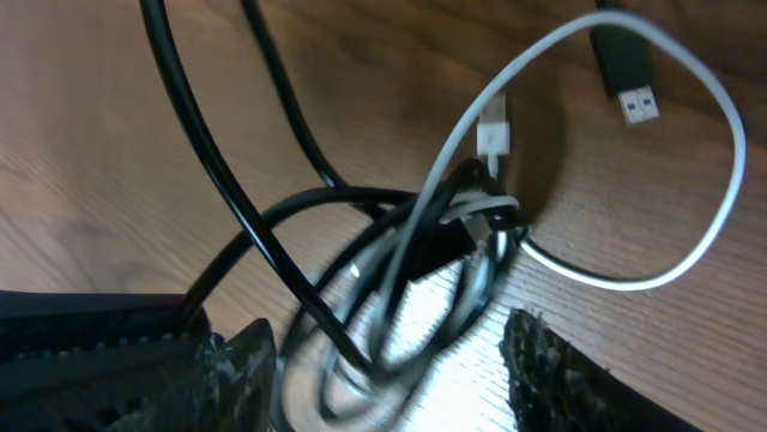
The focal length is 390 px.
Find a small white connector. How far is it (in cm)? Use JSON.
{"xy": [638, 100], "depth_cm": 14.8}
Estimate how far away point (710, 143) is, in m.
0.140
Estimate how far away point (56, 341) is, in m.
0.077
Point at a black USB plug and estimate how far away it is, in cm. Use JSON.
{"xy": [618, 46], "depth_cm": 14.9}
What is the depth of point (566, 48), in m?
0.157
